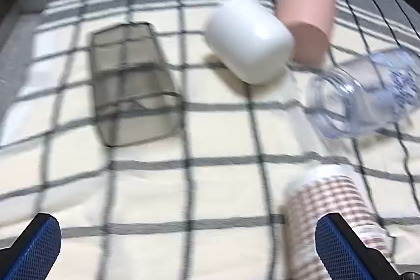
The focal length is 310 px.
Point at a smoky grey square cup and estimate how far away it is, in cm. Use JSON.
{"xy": [131, 84], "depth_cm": 28.3}
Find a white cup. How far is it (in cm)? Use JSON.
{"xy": [249, 38], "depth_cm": 25.0}
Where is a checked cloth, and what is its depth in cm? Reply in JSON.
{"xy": [192, 189], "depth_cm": 23.2}
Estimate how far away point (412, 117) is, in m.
0.278
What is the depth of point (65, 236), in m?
0.207
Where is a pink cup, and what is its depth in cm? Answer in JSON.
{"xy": [307, 8], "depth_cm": 27.6}
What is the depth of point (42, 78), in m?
0.290
